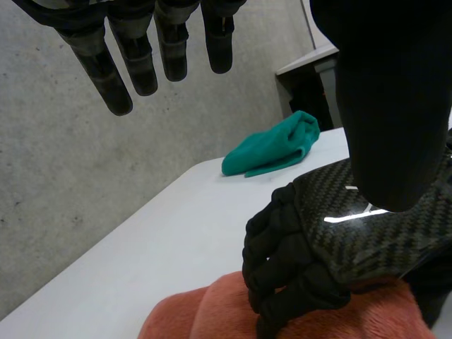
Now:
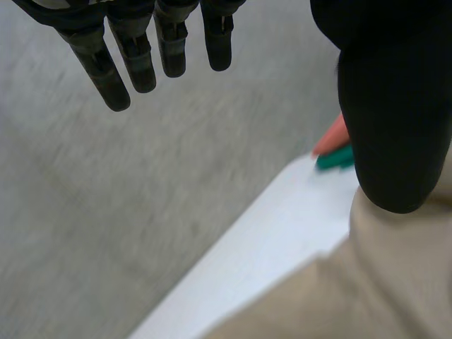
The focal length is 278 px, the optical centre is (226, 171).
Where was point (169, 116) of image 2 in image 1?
[65, 86]
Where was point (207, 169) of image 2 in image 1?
[104, 156]
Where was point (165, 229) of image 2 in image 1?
[36, 219]
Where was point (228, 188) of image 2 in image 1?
[125, 181]
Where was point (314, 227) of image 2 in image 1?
[213, 230]
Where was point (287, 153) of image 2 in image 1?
[193, 155]
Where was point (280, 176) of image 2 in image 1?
[184, 177]
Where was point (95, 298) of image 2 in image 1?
out of view
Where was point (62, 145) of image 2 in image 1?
out of view
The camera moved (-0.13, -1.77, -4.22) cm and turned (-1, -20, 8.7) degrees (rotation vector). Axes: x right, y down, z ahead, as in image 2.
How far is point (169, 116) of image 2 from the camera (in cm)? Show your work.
Match in image 1: (65, 86)
Lens distortion: small
Without the rotation = (65, 86) rotated by (1, 20, -8.7) degrees = (166, 107)
Disparity in y = 107 − 116 = -9 px, too small to triangulate
Depth ≈ 78.8 cm
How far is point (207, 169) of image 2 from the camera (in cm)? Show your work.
Match in image 1: (104, 156)
Lens distortion: small
Without the rotation = (104, 156) rotated by (1, 20, -8.7) degrees = (207, 163)
Disparity in y = 163 − 169 = -6 px, too small to triangulate
Depth ≈ 81.5 cm
